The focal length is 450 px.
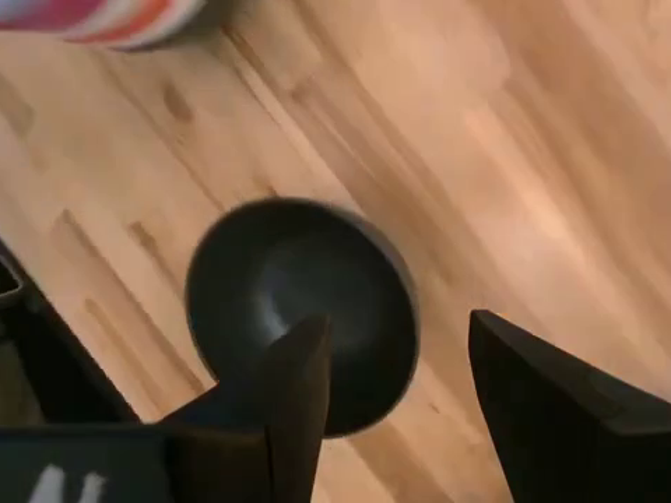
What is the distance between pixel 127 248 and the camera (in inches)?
15.67

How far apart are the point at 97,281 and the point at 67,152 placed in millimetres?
114

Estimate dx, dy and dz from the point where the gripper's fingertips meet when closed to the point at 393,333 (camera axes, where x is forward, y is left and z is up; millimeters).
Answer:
(186, -21, -35)

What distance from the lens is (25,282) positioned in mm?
448

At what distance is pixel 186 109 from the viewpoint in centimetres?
34.3

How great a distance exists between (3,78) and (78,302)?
0.204 metres

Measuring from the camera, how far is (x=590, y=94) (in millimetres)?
245

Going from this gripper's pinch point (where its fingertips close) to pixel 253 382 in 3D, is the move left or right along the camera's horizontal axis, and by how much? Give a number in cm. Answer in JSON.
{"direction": "left", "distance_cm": 3.0}

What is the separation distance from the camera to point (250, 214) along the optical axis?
27.6 centimetres

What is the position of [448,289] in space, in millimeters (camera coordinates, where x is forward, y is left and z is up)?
(302, -76, -26)

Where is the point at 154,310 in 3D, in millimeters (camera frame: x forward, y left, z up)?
(405, 157, -52)

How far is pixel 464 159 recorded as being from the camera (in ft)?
0.913

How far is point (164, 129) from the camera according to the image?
35.5 cm

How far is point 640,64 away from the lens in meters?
0.232

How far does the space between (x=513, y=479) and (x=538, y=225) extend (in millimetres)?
221

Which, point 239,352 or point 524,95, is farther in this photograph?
point 239,352

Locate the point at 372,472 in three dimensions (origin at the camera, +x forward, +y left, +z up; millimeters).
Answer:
(362, -30, -178)

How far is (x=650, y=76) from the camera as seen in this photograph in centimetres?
23.2

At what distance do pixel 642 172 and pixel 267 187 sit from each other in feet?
0.785

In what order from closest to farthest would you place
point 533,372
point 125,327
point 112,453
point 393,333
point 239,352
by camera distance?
point 112,453 → point 533,372 → point 393,333 → point 239,352 → point 125,327

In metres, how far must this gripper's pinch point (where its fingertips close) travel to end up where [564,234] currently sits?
0.202

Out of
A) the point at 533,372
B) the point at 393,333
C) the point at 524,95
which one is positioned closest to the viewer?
the point at 533,372

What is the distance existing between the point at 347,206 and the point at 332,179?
0.021 m

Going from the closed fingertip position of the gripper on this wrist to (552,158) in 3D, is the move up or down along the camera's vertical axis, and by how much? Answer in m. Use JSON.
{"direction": "up", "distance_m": 0.074}

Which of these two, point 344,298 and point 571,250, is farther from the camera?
point 344,298

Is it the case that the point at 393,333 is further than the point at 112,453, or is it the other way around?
the point at 393,333

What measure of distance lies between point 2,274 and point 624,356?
520 mm
